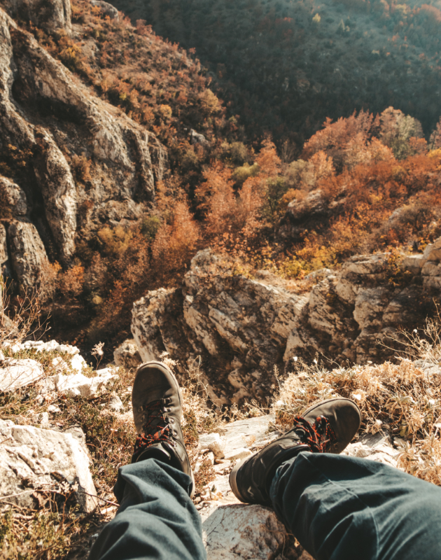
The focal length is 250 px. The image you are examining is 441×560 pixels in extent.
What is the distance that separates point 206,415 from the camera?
2.89m

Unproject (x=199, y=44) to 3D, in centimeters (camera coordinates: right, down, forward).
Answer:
(-302, -3443, 3656)

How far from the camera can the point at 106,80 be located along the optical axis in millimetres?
19734

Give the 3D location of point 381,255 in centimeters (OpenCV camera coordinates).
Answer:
(361, -54, 559)

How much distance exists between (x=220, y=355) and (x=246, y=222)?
7585 millimetres

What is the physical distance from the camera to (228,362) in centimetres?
715

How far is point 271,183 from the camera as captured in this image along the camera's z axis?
15.7 meters

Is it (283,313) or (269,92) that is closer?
(283,313)

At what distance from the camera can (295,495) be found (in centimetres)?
140

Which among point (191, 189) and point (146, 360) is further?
point (191, 189)

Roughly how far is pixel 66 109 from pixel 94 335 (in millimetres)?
14776

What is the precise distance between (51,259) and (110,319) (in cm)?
543

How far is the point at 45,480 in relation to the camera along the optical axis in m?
1.55

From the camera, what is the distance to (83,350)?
14.9 m

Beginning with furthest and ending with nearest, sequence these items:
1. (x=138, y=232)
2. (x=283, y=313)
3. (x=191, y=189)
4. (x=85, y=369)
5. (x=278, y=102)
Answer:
(x=278, y=102), (x=191, y=189), (x=138, y=232), (x=283, y=313), (x=85, y=369)

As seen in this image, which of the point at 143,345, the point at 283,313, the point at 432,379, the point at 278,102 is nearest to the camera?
the point at 432,379

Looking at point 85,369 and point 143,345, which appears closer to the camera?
point 85,369

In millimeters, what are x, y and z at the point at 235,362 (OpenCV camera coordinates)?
(418, 2306, 6953)

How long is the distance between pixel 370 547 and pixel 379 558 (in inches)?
1.4

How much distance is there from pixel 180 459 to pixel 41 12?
2896 centimetres

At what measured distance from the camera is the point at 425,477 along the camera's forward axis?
162cm

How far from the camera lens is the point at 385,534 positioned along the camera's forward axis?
101cm

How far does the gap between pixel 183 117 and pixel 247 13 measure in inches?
1318
